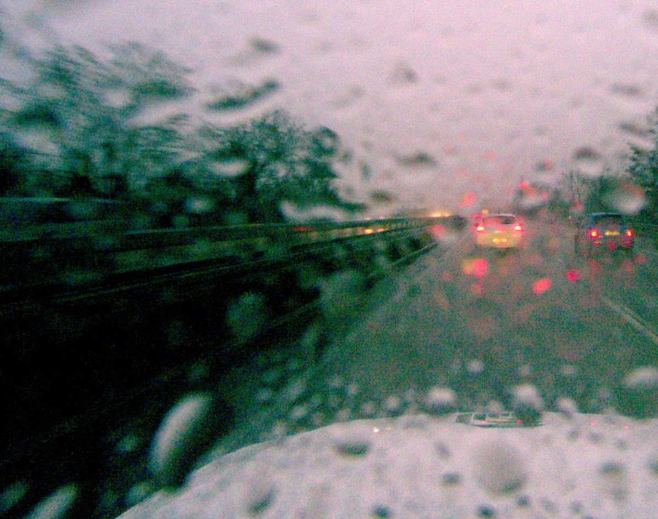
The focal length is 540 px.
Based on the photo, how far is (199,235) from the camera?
7.82 meters

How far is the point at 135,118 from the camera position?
3261 centimetres

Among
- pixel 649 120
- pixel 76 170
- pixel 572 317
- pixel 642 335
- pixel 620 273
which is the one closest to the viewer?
pixel 642 335

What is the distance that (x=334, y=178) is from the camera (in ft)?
42.4

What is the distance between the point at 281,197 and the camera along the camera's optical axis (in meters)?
57.4

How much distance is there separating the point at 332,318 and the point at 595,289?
11.2 m

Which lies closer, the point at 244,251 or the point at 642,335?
the point at 642,335

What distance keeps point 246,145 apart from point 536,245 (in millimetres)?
34364

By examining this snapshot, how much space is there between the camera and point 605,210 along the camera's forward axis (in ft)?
51.0

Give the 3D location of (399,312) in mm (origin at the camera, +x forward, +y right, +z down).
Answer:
(8185, 1062, 797)

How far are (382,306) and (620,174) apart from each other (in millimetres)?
10882

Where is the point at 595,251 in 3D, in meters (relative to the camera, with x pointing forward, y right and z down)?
(15.73, 8.35, -0.14)

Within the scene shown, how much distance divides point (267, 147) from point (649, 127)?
31747 millimetres

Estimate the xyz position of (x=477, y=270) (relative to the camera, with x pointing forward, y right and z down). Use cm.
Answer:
(1765, 490, 45)

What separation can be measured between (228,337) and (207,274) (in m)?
1.02

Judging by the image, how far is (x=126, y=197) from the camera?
109ft

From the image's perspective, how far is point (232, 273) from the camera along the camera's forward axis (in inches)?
319

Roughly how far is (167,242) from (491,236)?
12.6 metres

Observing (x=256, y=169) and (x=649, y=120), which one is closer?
(x=649, y=120)

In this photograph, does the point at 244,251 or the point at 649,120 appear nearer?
the point at 244,251

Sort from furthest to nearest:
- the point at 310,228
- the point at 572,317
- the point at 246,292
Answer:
the point at 310,228 → the point at 246,292 → the point at 572,317

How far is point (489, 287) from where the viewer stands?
17558 millimetres

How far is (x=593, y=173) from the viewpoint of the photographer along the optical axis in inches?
617
